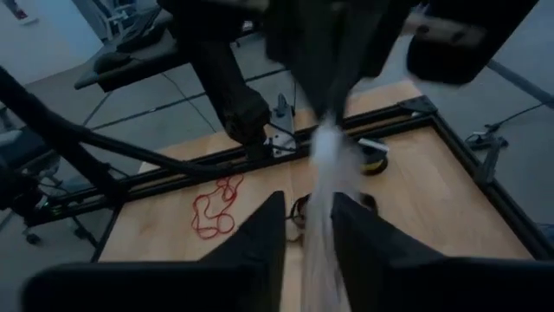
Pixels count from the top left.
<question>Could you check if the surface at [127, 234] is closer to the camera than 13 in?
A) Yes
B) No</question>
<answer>B</answer>
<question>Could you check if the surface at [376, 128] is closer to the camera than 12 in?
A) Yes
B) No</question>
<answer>B</answer>
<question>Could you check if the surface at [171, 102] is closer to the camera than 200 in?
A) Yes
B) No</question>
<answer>A</answer>
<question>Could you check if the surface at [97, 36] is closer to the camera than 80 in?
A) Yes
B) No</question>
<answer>B</answer>
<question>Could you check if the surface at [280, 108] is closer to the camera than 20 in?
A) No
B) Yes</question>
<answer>A</answer>
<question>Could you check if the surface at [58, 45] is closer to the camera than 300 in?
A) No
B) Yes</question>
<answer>B</answer>
